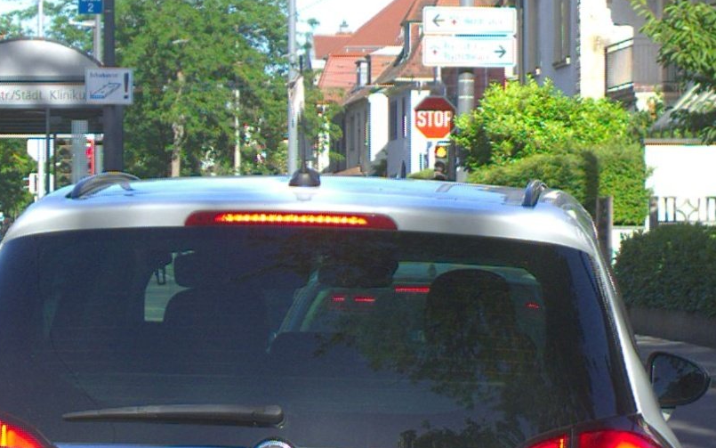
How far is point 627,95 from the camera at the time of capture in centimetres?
6721

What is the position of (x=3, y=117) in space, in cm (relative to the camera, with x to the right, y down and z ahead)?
(-414, -124, 3546)

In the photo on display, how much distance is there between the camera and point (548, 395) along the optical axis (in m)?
6.29

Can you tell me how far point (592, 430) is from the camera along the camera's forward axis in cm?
630

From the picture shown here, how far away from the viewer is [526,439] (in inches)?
247

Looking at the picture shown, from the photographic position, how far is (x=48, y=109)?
32815 millimetres

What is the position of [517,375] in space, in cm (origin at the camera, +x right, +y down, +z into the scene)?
(33, 31, 629)

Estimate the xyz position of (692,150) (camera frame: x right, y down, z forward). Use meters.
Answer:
(5.02, -1.10, 46.06)

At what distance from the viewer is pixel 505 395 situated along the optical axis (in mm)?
6264

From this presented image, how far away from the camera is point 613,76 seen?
2645 inches

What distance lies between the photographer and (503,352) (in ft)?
20.8

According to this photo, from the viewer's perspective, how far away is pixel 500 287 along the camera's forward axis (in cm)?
643
